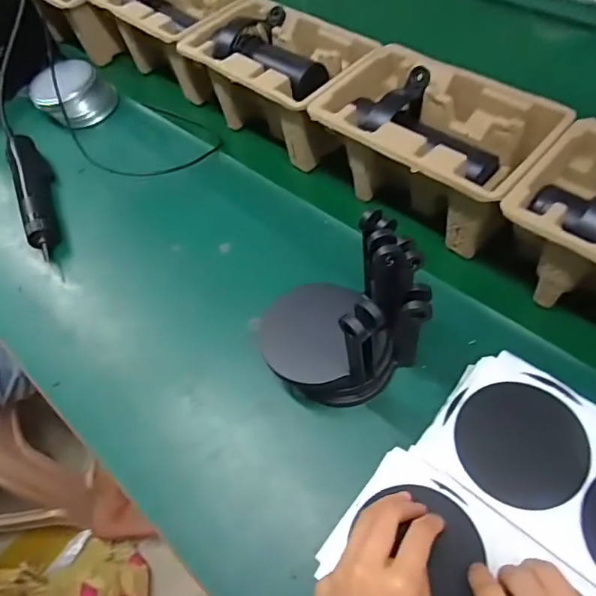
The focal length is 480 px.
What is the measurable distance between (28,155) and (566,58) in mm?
941

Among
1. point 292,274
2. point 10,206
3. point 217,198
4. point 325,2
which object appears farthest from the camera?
point 325,2

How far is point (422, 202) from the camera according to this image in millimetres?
540

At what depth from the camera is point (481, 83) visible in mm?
499

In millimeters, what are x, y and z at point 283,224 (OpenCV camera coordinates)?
(-17, -83, 549)

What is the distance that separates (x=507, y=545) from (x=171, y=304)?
371 mm

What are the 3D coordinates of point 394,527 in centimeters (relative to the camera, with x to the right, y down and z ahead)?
(6.2, 14.8, 31.2)

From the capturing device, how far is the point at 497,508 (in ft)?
1.155

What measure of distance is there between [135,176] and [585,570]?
1.994 feet

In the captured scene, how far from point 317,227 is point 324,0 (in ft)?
3.447

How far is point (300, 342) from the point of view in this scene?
0.426 m

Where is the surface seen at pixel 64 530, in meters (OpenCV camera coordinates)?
(-0.543, 0.541, 1.128)

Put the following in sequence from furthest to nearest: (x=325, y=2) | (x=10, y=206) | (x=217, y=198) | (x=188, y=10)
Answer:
(x=325, y=2)
(x=188, y=10)
(x=10, y=206)
(x=217, y=198)

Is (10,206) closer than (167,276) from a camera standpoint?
No

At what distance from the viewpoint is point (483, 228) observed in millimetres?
458

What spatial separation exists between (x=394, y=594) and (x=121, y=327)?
356 mm

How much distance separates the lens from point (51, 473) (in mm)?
938

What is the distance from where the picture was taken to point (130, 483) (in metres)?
0.424

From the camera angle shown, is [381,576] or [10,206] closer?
[381,576]

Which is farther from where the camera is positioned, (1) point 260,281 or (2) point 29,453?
(2) point 29,453

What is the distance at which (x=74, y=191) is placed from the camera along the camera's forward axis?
641mm

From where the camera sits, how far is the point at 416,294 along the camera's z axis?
0.371 metres

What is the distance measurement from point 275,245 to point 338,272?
8.2 centimetres
